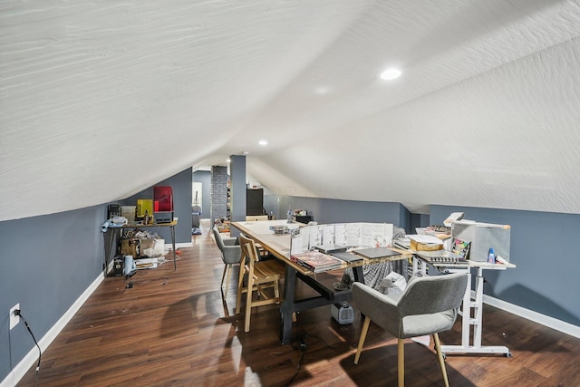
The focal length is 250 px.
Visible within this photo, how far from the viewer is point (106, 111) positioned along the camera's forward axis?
757 millimetres

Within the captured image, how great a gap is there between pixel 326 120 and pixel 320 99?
67cm

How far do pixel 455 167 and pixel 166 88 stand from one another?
2.89m

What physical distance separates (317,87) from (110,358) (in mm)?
2705

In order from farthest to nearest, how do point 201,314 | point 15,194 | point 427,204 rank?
point 427,204 → point 201,314 → point 15,194

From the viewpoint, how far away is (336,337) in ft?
7.39

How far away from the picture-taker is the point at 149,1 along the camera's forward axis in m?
0.43

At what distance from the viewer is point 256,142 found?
4480mm

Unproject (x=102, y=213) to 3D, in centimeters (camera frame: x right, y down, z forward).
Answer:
(-272, 29, 370)

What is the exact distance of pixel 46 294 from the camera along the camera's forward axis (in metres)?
2.10

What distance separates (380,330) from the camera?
2.40 metres

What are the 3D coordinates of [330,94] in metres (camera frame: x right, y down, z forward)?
(0.37, -0.89, 2.30)

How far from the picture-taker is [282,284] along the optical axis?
3.43 meters

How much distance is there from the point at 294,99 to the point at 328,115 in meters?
0.62

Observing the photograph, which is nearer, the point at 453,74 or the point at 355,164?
the point at 453,74

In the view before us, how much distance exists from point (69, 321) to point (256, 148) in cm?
363

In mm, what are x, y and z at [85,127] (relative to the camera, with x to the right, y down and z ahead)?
(-631, -204, 784)

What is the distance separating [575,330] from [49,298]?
4.65 metres

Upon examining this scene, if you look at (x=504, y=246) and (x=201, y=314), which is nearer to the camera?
(x=504, y=246)

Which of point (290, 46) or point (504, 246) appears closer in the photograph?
point (290, 46)

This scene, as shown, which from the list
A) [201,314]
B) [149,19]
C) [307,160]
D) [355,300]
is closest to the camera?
[149,19]

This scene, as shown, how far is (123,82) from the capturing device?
0.65m

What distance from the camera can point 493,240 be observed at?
2012mm
